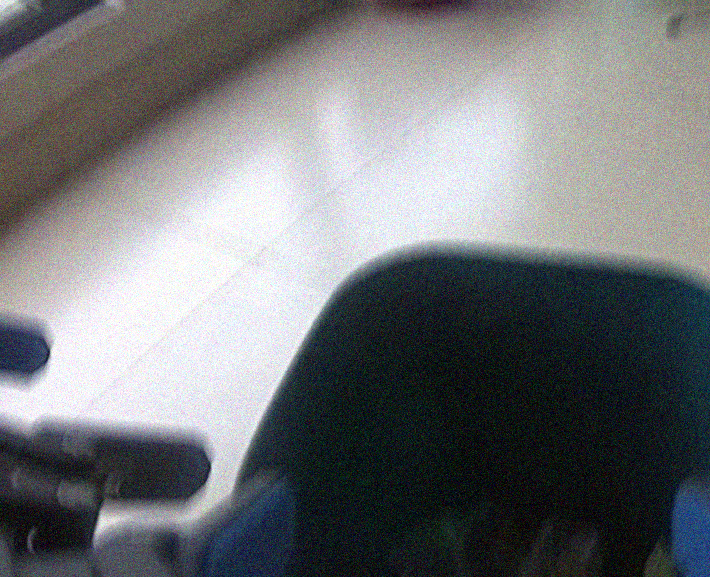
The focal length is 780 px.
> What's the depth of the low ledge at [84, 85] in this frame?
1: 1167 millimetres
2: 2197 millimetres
1: 1167 millimetres
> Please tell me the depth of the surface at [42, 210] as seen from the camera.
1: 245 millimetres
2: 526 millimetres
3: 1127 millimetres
3: 1127 millimetres
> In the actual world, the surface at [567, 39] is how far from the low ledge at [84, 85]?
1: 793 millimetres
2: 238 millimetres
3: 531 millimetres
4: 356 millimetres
1: 793 millimetres
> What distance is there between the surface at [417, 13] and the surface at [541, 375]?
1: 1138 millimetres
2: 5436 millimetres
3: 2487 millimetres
1: 1138 millimetres
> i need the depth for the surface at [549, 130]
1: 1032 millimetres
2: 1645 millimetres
1: 1032 millimetres
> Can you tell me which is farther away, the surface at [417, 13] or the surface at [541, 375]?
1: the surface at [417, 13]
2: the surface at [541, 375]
1: the surface at [417, 13]
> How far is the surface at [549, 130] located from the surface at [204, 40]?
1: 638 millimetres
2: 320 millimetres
1: 638 millimetres
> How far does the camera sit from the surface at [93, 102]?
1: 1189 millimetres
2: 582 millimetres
1: 1189 millimetres
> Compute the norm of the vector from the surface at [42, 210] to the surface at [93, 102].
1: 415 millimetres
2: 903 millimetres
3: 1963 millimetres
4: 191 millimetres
4: 191 millimetres
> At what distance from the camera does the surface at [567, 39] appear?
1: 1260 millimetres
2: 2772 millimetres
1: 1260 millimetres
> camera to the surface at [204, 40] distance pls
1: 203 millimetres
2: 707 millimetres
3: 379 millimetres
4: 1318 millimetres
4: 1318 millimetres
